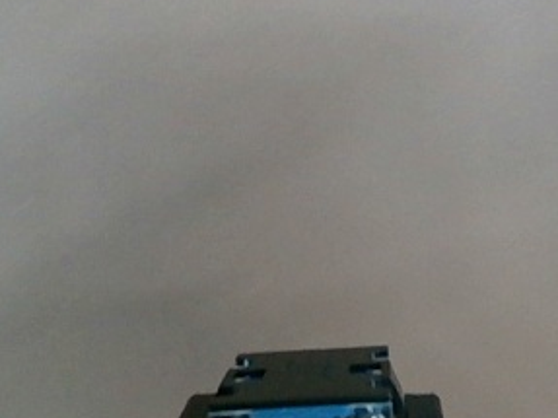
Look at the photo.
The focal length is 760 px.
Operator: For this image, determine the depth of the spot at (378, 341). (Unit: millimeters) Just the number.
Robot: 311
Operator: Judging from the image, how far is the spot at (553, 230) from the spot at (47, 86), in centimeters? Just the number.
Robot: 20.2
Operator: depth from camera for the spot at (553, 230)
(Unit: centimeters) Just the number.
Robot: 29.0
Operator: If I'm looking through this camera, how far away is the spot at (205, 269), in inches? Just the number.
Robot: 12.1
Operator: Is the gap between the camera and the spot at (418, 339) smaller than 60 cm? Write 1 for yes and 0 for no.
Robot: 1
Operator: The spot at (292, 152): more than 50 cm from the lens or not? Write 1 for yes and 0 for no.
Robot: 0
